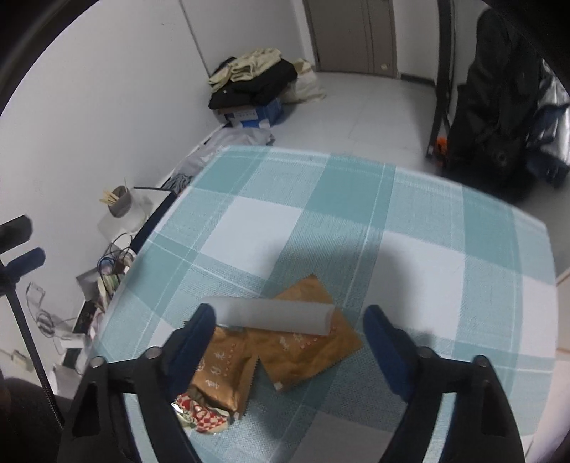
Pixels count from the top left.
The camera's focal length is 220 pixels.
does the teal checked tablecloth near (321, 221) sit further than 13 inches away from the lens no
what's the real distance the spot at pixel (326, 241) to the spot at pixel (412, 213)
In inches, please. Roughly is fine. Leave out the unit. 3
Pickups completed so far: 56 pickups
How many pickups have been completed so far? So far, 56 pickups have been completed.
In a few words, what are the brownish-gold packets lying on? The checked tablecloth
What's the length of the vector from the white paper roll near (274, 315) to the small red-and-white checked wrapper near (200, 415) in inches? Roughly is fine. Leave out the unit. 4
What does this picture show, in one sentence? A two-fingered black gripper is over a table with a teal and white checked cloth, where a pale roll, brownish-gold packets and a small red-and-white wrapper lie.
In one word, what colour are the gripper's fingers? Black
